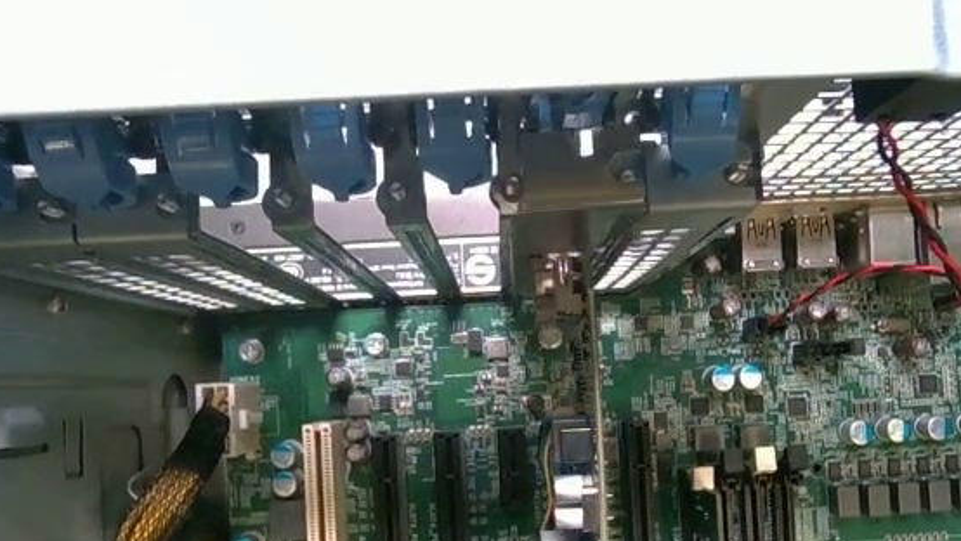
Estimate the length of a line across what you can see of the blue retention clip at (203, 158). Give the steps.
Physical size ≈ 1.3 cm
Edge pixels: (168, 170), (246, 145)
Apparent size = √((246 - 168)² + (170 - 145)²) = 82 px
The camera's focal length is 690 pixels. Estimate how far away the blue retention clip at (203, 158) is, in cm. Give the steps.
Depth = focal length · physical size / apparent size = 690 · 1.3 / 82 = 10.9 cm
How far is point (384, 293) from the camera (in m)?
0.214
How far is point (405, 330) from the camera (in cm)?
23.0
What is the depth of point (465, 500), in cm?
22.8
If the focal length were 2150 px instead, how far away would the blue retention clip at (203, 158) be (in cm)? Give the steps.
Depth = focal length · physical size / apparent size = 2150 · 1.3 / 82 = 34.1 cm
